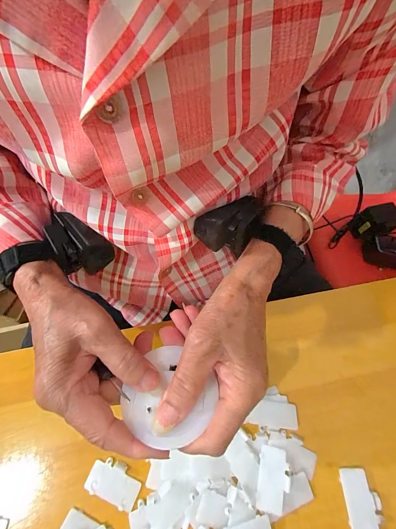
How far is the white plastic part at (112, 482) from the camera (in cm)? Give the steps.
Endpoints: (90, 471), (138, 495)
Actual size ≈ 4.9 cm
Size in the image = √((138 − 90)² + (495 − 471)²) = 54 px
Focal length ≈ 260 px
Distance = focal length × actual size ÷ size in the image = 260 × 4.9 ÷ 54 = 23.6 cm
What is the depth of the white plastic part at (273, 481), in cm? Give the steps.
Endpoints: (277, 447), (270, 515)
Actual size ≈ 6.2 cm
Size in the image = √((277 − 270)² + (515 − 447)²) = 68 px
Distance = focal length × actual size ÷ size in the image = 260 × 6.2 ÷ 68 = 23.7 cm
